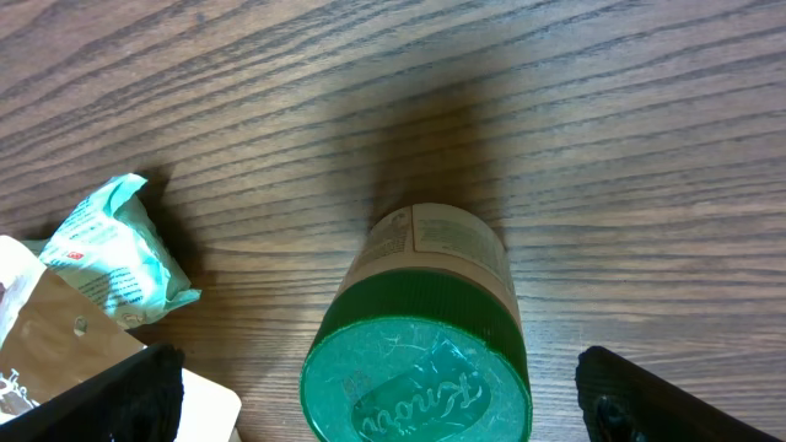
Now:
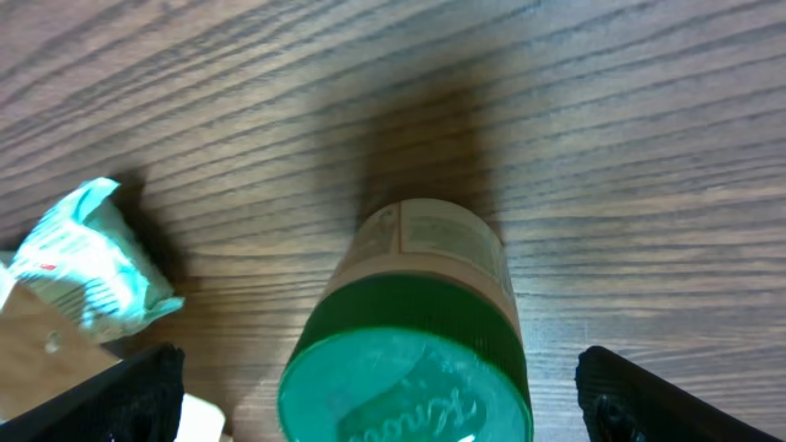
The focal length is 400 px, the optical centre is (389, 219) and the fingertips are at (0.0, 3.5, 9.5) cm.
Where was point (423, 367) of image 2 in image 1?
[435, 353]
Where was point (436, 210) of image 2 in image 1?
[446, 214]
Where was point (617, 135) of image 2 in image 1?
[614, 151]
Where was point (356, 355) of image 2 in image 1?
[374, 341]
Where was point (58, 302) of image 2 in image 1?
[82, 289]
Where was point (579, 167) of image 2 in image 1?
[578, 179]
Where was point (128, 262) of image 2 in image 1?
[152, 253]
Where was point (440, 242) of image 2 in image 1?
[450, 243]
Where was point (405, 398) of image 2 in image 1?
[418, 381]
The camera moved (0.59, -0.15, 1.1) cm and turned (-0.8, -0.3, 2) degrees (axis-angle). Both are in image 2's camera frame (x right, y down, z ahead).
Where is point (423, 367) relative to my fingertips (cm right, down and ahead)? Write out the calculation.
Match in image 1: (435, 353)
Lens distortion: small
Without the rotation = (435, 353) rotated by (0.8, 0.3, -2) degrees = (441, 345)
Disparity in y = 345 − 367 = -22 px
Pixels from centre = 345 − 219 = 126 px
Depth = (focal length × move down − pixels from centre × move ahead) ÷ disparity = (400 × (-0.15) − 126 × 1.1) ÷ (-22) = (-60 − 138.6) ÷ (-22) = -198.6 ÷ (-22) = 9.0 cm
Right of the camera = (x − centre x) × depth ÷ focal length = (423 − 389) × 9.0 ÷ 400 = 0.8 cm
Down from the camera = (y − centre y) × depth ÷ focal length = (367 − 219) × 9.0 ÷ 400 = 3.3 cm
Offset = (right, down, depth) − fingertips = (0.8, 3.3, 9.0) − (0.0, 3.5, 9.5) = (0.8, -0.2, -0.5) cm
Would the fingertips close on that exact spot? yes
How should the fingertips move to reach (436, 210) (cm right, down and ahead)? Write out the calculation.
Match in image 1: (446, 214)
Lens distortion: small
Without the rotation = (446, 214) rotated by (0.8, 0.3, -2) degrees = (448, 206)
Disparity in x = 448 − 436 = 12 px
Pixels from centre = 448 − 389 = 59 px
Depth = (focal length × move right − pixels from centre × move ahead) ÷ disparity = (400 × 0.59 − 59 × 1.1) ÷ 12 = (236 − 64.9) ÷ 12 = 171.1 ÷ 12 = 14.3 cm
Right of the camera = (x − centre x) × depth ÷ focal length = (436 − 389) × 14.3 ÷ 400 = 1.7 cm
Down from the camera = (y − centre y) × depth ÷ focal length = (210 − 219) × 14.3 ÷ 400 = -0.3 cm
Offset = (right, down, depth) − fingertips = (1.7, -0.3, 14.3) − (0.0, 3.5, 9.5) = (1.7, -3.8, 4.8) cm
Would the fingertips close on that exact spot? no
